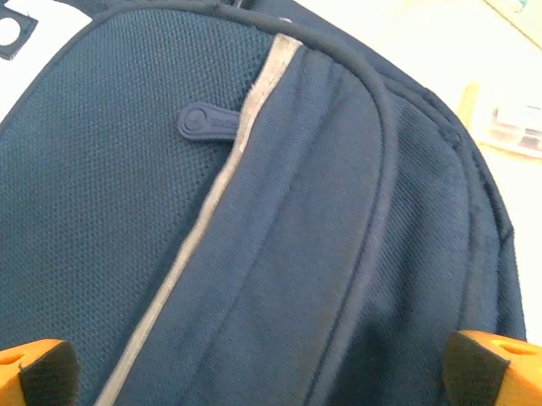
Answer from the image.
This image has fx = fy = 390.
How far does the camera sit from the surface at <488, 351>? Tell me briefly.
Somewhere near 3.1 in.
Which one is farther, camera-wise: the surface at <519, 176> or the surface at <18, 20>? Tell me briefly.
The surface at <519, 176>, by depth.
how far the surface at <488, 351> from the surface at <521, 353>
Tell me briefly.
Approximately 0.3 in.
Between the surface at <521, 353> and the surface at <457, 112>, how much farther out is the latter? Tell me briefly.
Around 6.3 in, I think.
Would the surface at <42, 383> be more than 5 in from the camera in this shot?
no
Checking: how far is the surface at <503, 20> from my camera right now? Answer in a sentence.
It's roughly 10.2 in from the lens.
